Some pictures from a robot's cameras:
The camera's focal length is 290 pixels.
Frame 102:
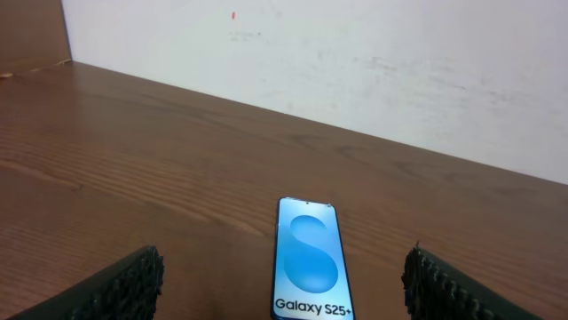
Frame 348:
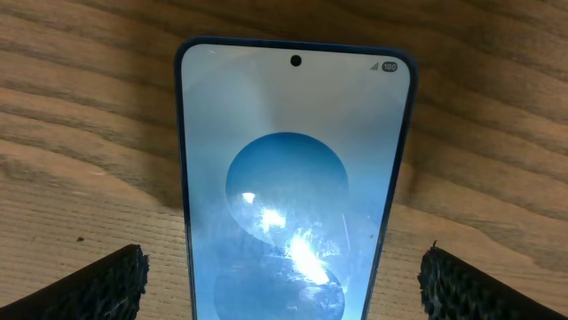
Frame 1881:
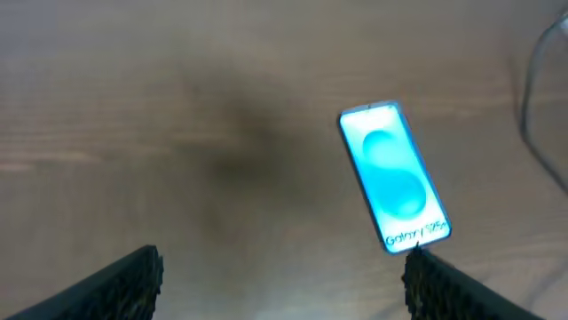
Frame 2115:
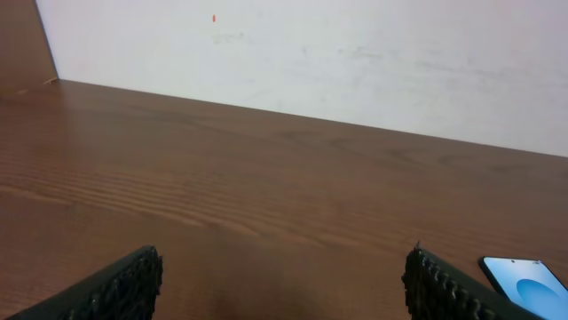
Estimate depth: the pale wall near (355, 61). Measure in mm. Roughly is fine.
around 551 mm
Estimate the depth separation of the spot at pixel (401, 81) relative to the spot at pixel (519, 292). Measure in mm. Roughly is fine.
around 272 mm
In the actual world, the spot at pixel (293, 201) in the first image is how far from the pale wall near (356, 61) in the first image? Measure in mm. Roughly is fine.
around 323 mm
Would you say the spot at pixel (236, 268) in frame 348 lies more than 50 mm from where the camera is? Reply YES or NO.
YES
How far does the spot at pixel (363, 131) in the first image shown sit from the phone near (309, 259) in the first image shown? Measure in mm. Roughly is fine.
around 385 mm
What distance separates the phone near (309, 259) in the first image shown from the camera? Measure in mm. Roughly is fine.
around 298 mm
